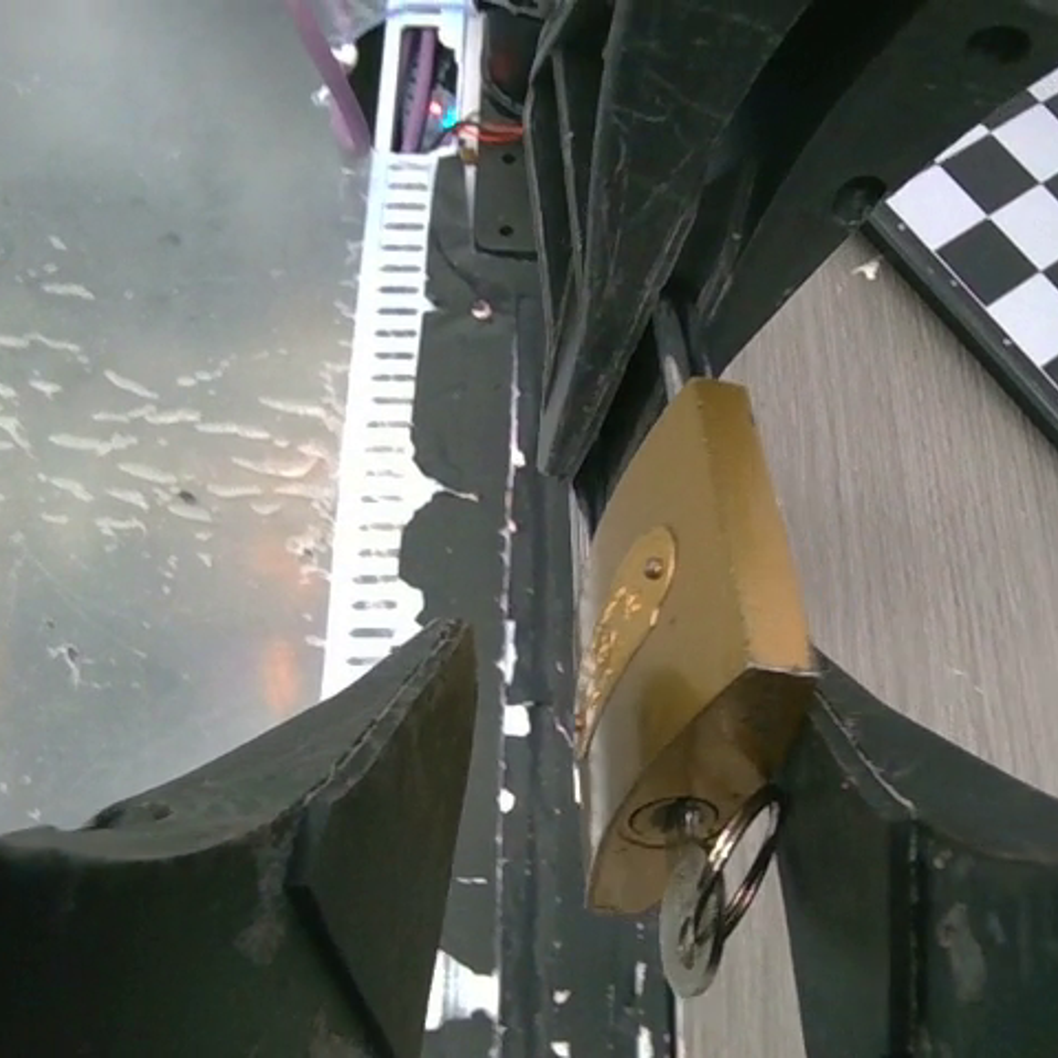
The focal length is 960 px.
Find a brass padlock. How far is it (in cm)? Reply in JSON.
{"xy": [695, 677], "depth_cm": 11.3}
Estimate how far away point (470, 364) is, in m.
0.41
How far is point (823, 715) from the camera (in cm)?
10.4
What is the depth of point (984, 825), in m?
0.07
